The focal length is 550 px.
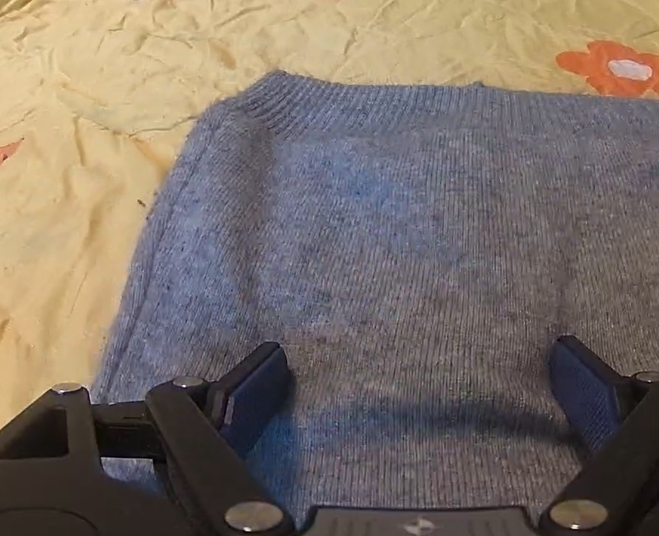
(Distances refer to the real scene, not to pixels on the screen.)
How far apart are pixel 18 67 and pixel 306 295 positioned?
0.380 meters

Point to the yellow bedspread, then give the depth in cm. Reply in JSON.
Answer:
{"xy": [352, 24], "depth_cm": 38.6}

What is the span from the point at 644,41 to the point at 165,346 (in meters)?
0.389

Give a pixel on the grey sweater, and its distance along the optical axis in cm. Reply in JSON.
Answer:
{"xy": [544, 261], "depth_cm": 16.3}

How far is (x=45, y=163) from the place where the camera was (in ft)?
0.900

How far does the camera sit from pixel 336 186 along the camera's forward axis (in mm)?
204

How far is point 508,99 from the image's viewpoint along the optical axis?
0.249 m

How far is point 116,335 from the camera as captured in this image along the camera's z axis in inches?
6.24

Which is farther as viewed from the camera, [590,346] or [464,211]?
[464,211]

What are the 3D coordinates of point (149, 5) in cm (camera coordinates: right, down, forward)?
(-17.4, -23.4, 45.2)

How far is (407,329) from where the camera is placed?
15.4 centimetres

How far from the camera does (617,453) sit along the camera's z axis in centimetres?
7.0

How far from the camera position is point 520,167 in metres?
0.196

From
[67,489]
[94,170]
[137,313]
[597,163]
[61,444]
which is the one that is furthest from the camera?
[94,170]

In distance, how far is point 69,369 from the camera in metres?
0.177

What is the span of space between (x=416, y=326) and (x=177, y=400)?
0.256 feet

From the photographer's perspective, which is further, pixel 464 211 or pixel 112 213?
pixel 112 213

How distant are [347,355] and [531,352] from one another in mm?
50

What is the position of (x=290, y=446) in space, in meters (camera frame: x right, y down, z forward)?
(-0.011, 0.046, 0.138)
